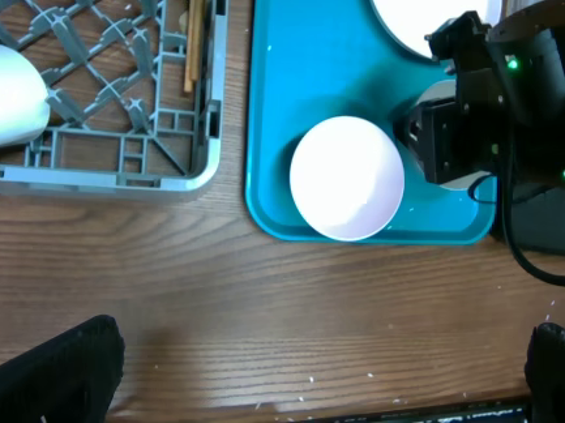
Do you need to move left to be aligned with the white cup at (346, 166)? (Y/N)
N
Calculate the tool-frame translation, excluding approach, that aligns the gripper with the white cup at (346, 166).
right 2.0 cm, down 9.9 cm
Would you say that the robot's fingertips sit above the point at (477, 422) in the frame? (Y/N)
Y
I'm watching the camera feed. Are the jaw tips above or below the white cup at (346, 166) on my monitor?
below
